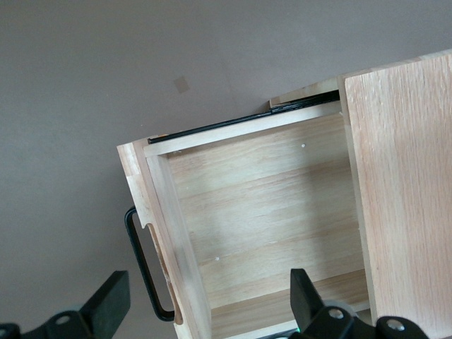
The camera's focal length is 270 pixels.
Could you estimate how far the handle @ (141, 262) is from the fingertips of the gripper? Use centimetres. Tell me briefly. Distance from the fingertips to the handle @ (141, 262): 22.2 cm.
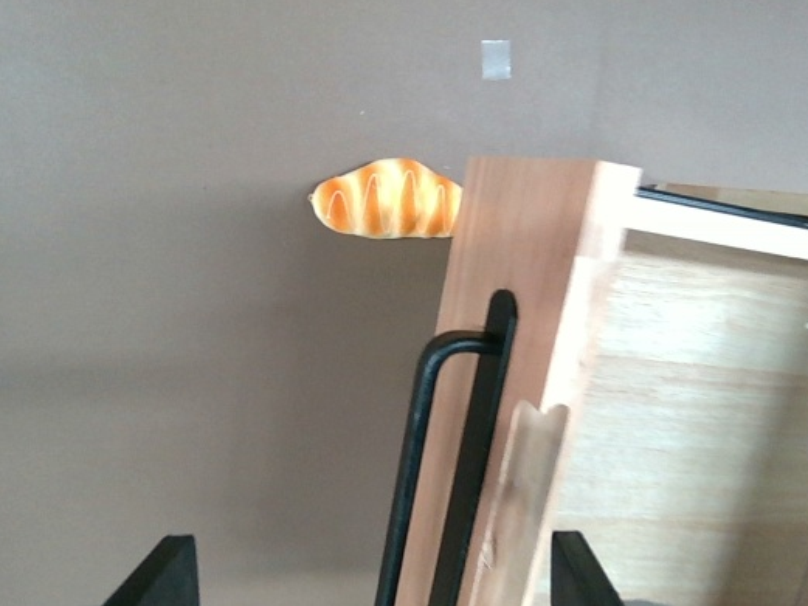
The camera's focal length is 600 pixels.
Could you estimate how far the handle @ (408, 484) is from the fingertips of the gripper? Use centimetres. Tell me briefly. Distance from the fingertips to the handle @ (408, 484): 10.6 cm.
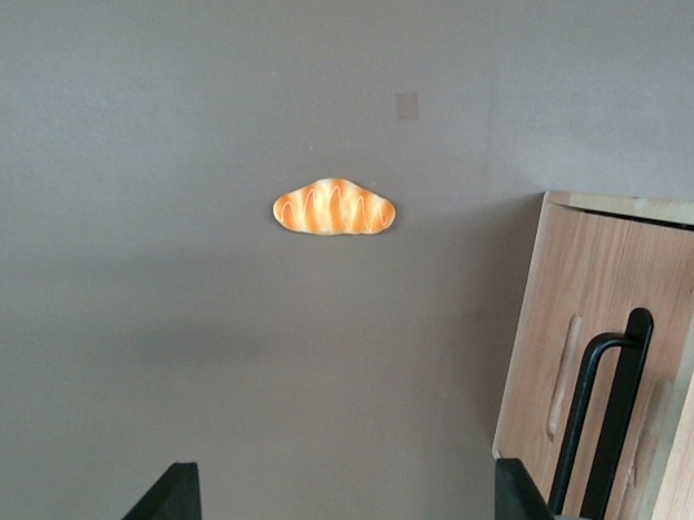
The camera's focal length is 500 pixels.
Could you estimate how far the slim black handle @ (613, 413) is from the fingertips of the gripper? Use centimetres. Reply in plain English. Distance from the fingertips to the slim black handle @ (613, 413): 27.1 cm.
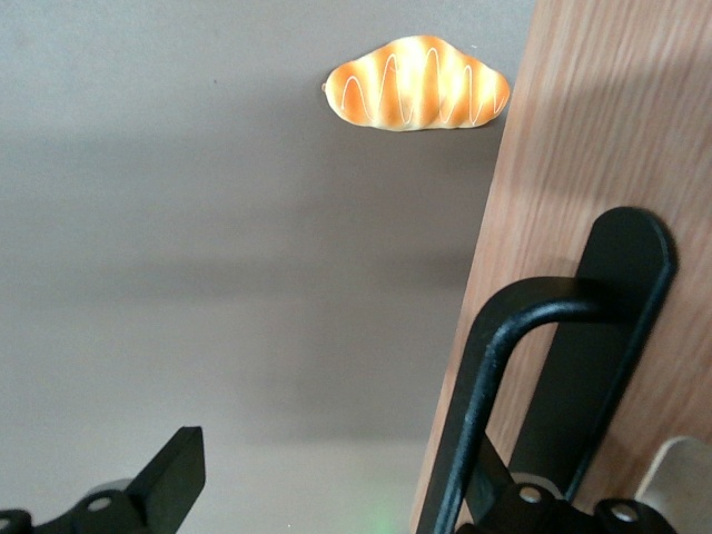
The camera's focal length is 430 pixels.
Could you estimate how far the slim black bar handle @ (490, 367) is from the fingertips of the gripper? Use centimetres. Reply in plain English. Distance from the fingertips to the slim black bar handle @ (490, 367): 7.5 cm.
